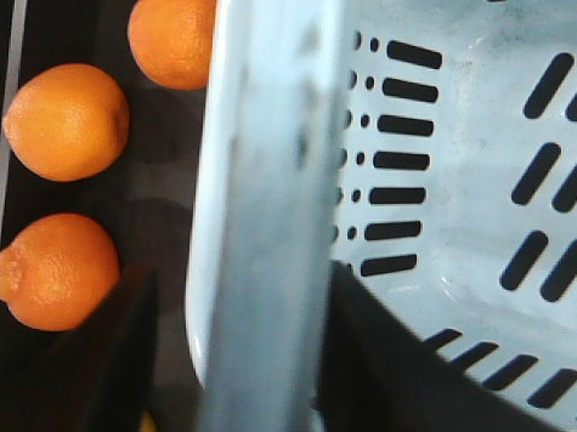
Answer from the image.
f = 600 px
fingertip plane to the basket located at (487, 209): 15.2 centimeters
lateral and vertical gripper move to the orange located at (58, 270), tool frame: 12.8 centimeters left and 17.5 centimeters down
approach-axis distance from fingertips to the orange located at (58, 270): 29.1 centimeters
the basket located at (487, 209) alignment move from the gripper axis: 12.0 centimeters right and 5.6 centimeters down
